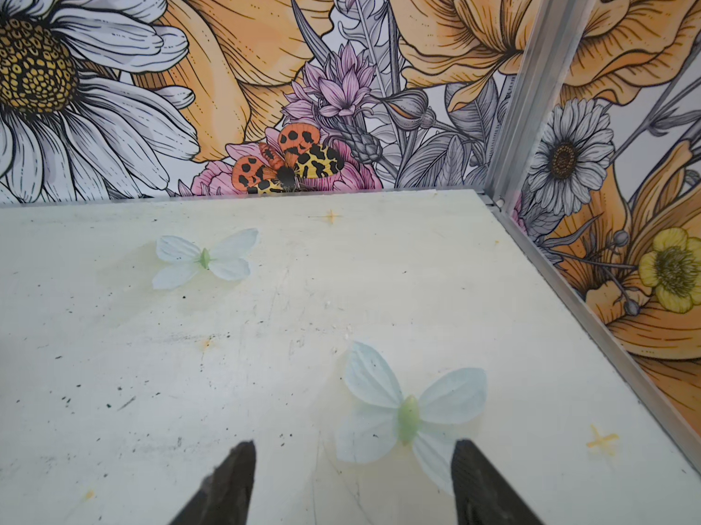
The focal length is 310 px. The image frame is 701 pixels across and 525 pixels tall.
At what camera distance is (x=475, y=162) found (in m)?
0.47

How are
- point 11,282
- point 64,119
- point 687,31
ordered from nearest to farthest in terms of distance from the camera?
point 687,31 < point 11,282 < point 64,119

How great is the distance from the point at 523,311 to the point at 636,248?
0.13 meters

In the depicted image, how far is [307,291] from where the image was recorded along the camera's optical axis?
0.29m

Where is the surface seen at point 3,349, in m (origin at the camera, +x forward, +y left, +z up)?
(0.243, 0.268, -0.063)

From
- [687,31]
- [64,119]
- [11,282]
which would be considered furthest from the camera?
[64,119]

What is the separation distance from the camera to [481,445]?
7.61 inches

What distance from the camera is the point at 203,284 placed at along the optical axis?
0.970ft

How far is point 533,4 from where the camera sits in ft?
1.19

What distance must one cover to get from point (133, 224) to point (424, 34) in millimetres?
390

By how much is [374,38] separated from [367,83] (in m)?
0.04

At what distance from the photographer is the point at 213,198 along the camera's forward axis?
40.6cm

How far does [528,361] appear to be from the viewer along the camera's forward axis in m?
0.24

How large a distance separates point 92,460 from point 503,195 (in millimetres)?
506

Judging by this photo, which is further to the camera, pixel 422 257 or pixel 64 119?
pixel 64 119

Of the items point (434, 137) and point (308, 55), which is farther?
point (434, 137)

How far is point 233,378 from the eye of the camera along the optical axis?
0.23 meters

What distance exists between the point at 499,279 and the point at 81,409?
1.143 ft

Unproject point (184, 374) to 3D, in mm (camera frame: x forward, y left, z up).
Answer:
(228, 121, -77)

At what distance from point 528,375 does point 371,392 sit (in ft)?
0.39

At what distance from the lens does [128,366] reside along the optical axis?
23.2 centimetres

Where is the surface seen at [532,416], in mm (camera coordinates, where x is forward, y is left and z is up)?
(207, -124, -98)

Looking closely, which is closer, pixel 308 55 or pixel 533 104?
pixel 308 55
